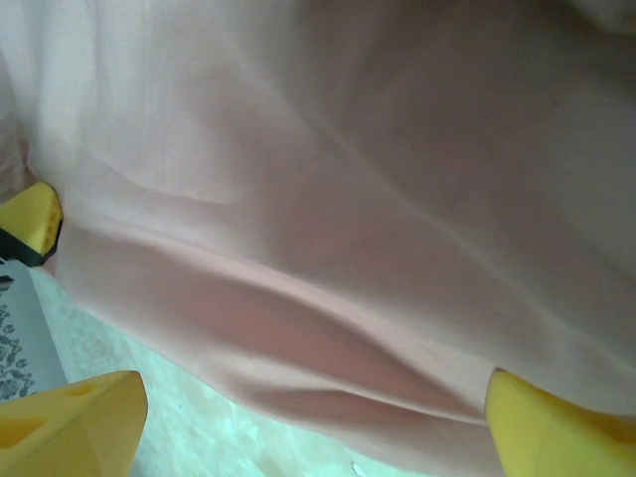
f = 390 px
Could you estimate how far the spot at <158, 286> is from the camera? (in cm) 22.3cm
For the spot at <27, 222> and the spot at <508, 231>, which is farther from the camera? the spot at <27, 222>
Find the depth of the spot at <515, 279>. (in cm) 10.0cm
Determine whether the spot at <412, 165> is positioned at a distance of less than 5.2cm from the camera. Return a boolean. false
whats closer to the camera the spot at <532, 191> or the spot at <176, 164> the spot at <532, 191>
Distance between the spot at <515, 279> and the spot at <27, 222> please
(in cm) 39.8cm
For the log: distance between the spot at <412, 165> and the spot at <508, 231>? (in cm) 3.1cm
